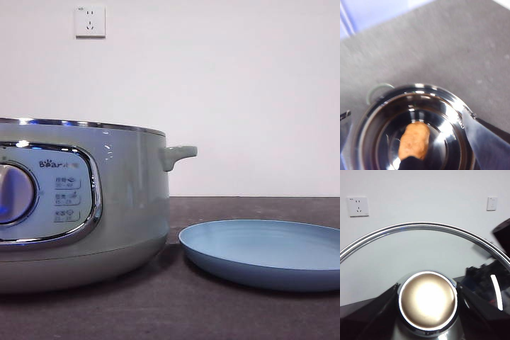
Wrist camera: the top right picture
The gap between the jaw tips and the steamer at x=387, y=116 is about 24.5 cm.
